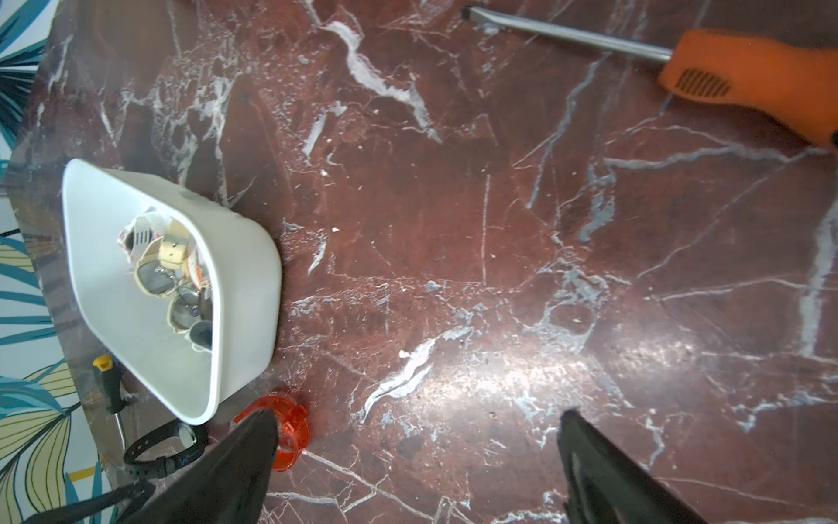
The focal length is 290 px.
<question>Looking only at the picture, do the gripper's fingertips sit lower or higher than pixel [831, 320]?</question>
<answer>In the picture, the gripper's fingertips appear lower than pixel [831, 320].</answer>
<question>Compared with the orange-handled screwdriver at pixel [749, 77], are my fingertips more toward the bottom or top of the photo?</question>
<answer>The fingertips are closer to the bottom edge than the orange-handled screwdriver at pixel [749, 77].</answer>
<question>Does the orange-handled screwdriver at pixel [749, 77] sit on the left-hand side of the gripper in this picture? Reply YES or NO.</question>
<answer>NO</answer>
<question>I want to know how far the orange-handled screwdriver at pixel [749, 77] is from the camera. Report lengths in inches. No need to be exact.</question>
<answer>Somewhere near 4 in.</answer>
